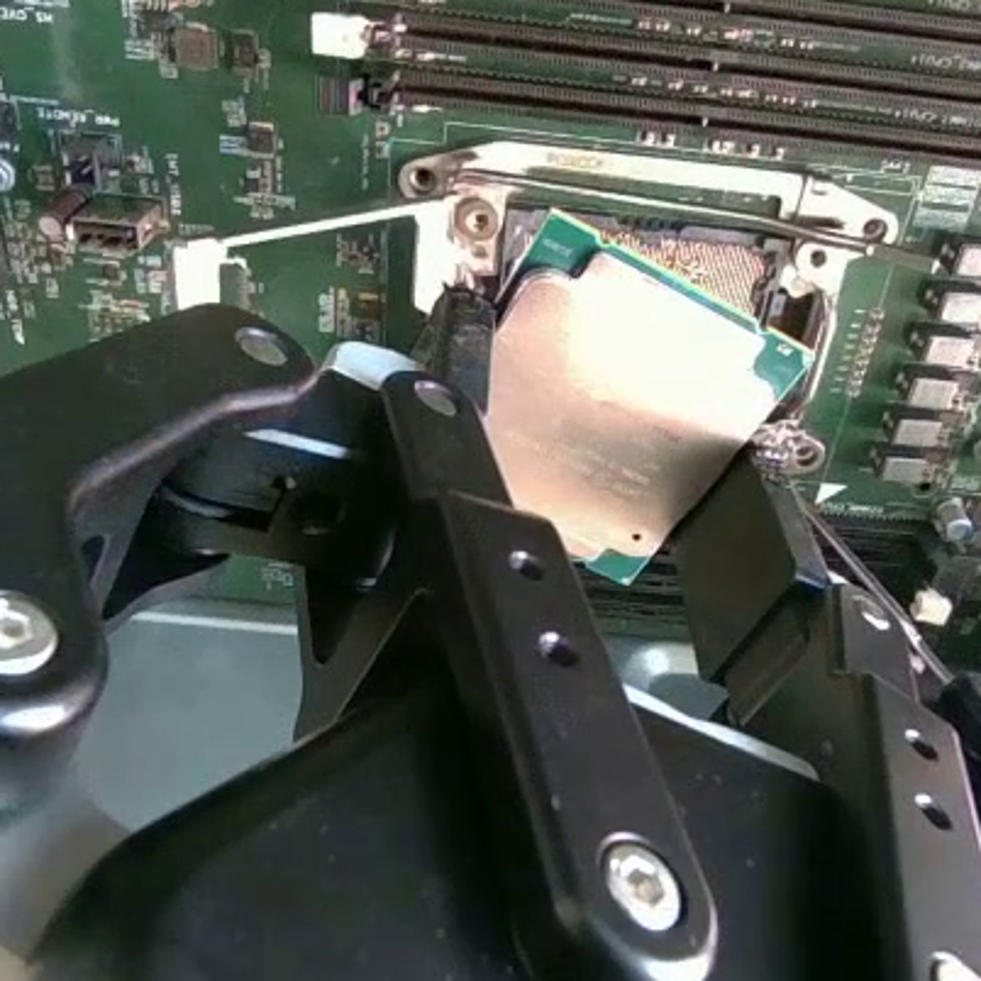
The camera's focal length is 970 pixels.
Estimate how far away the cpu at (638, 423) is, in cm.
15.3
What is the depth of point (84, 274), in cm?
20.9
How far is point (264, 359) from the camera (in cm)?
10.1
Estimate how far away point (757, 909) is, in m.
0.072
